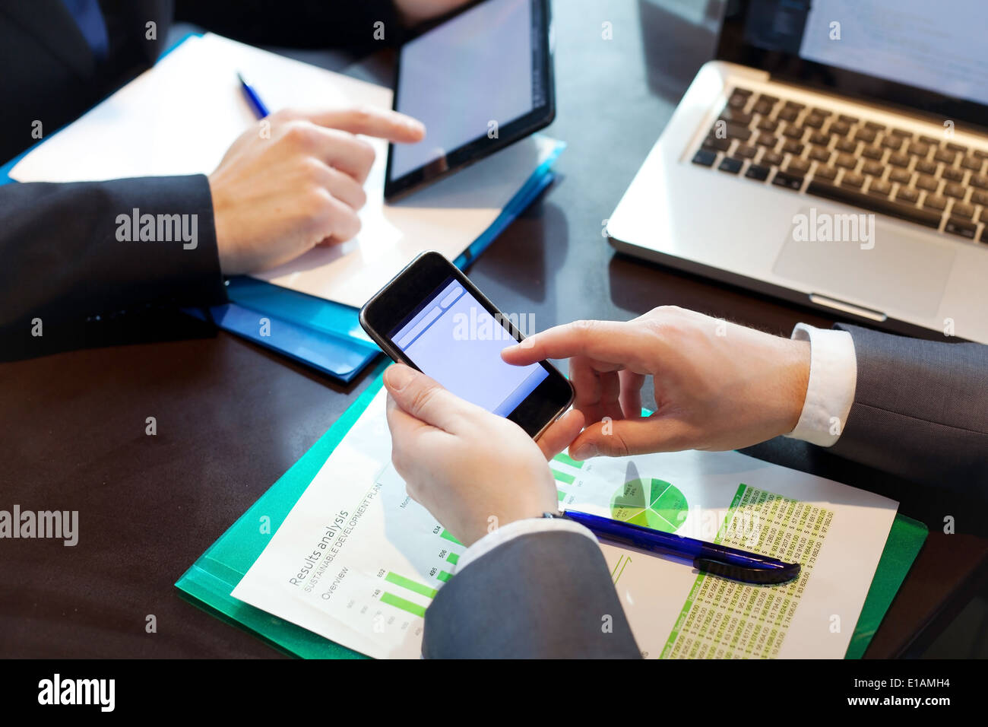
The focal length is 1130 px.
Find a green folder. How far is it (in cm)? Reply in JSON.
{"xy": [311, 646], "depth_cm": 48.0}
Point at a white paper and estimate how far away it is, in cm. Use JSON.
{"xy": [588, 490], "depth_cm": 52.4}
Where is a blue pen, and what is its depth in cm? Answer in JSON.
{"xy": [692, 550], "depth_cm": 49.5}
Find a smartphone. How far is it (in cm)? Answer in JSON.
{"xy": [463, 343], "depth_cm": 52.3}
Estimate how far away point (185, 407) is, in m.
0.564
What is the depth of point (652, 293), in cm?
60.6
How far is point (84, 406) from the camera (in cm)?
56.6
